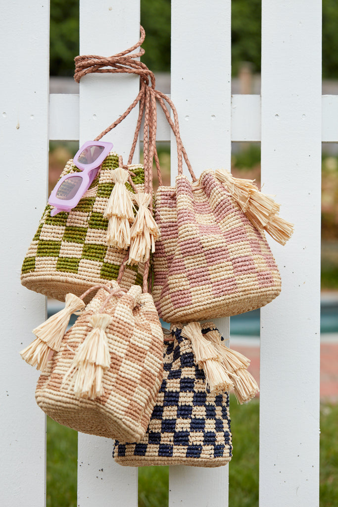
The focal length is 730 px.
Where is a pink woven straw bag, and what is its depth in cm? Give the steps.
Position in the image: (213, 245)
Opposite edges: (170, 104), (215, 317)
Size in the image = sqrt((215 - 170)^2 + (317 - 104)^2) = 218 px
Physical size ≈ 36.5 cm
Depth = focal length * physical size / size in the image = 730 * 36.5 / 218 = 122.2 cm
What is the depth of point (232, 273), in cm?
118.8
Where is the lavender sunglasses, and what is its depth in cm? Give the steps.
Position in the image: (79, 179)
Opposite edges: (51, 215), (103, 142)
Size in the image = sqrt((103 - 51)^2 + (215 - 142)^2) = 90 px
Physical size ≈ 15.4 cm
Depth = focal length * physical size / size in the image = 730 * 15.4 / 90 = 124.9 cm
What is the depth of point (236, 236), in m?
1.212
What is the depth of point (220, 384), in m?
1.179
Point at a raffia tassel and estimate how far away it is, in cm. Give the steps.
Position in the image: (90, 360)
Opposite edges: (81, 396), (103, 313)
Size in the image = sqrt((103 - 81)^2 + (396 - 313)^2) = 86 px
Physical size ≈ 12.7 cm
Depth = focal length * physical size / size in the image = 730 * 12.7 / 86 = 107.8 cm
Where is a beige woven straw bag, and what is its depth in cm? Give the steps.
Position in the image: (107, 366)
Opposite edges: (82, 431), (137, 286)
Size in the image = sqrt((137 - 82)^2 + (431 - 286)^2) = 155 px
Physical size ≈ 24.0 cm
Depth = focal length * physical size / size in the image = 730 * 24.0 / 155 = 113.0 cm
